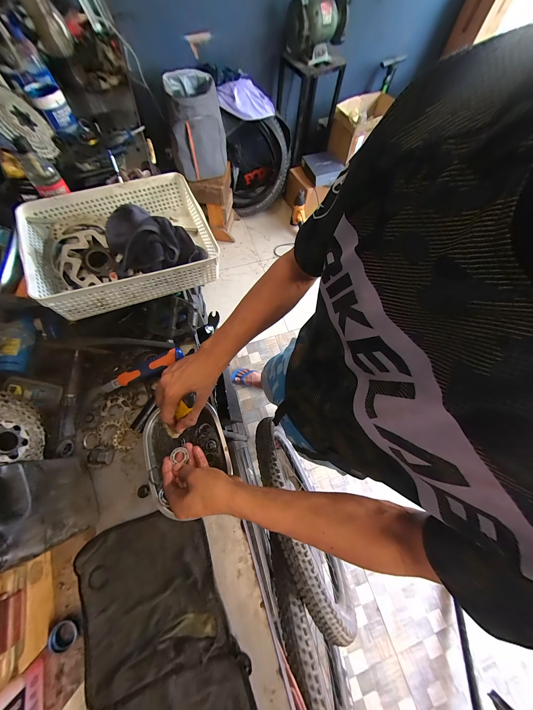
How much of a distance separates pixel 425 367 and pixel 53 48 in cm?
159.7

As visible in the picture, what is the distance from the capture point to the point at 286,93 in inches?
57.20

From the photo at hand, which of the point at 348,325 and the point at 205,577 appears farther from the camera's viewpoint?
the point at 205,577

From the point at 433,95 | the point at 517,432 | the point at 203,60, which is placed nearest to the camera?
the point at 517,432

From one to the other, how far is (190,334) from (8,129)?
0.789 meters

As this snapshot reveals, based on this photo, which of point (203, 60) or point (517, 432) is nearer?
point (517, 432)

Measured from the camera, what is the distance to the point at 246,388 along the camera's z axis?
1.373 meters

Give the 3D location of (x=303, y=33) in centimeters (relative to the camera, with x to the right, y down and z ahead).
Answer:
(18.4, -158.6, 115.9)

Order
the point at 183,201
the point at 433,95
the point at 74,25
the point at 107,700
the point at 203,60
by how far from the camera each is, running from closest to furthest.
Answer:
the point at 433,95
the point at 107,700
the point at 183,201
the point at 74,25
the point at 203,60

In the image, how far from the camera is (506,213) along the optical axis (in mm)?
126

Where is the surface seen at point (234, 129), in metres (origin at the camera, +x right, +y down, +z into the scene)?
(-0.189, -1.342, 1.400)

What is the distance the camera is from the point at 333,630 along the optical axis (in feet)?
1.849

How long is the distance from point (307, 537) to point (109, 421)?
0.438 metres

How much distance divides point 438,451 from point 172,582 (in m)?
0.492

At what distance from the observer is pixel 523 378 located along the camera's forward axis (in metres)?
0.130

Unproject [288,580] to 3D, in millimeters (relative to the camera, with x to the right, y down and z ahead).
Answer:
(54, 559, 584)

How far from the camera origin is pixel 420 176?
6.82 inches

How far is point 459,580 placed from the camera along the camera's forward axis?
210 millimetres

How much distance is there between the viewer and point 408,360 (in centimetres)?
19.3

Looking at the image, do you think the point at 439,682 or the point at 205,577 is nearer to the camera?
the point at 205,577

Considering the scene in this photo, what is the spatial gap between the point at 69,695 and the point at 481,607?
1.934 ft

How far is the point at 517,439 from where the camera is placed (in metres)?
0.138

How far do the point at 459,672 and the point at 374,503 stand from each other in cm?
144.1
